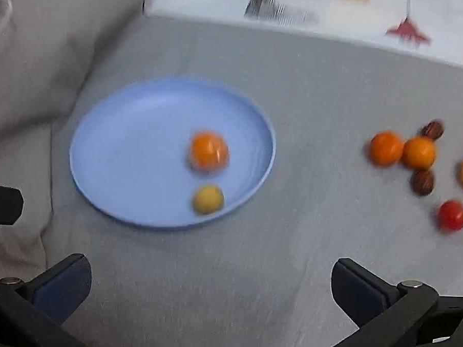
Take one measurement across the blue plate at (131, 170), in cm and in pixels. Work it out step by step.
True size ≈ 19.4 cm
Edges: (69, 153), (274, 153)
Apparent size = 274 - 69 = 205 px
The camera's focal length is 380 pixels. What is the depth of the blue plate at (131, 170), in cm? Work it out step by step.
Distance from the camera = focal length × true size / apparent size = 380 × 19.4 / 205 = 36.0 cm
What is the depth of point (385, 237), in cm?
30.8
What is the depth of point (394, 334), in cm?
6.7
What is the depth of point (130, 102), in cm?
41.2
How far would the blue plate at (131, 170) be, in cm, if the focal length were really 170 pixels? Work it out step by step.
Distance from the camera = focal length × true size / apparent size = 170 × 19.4 / 205 = 16.1 cm
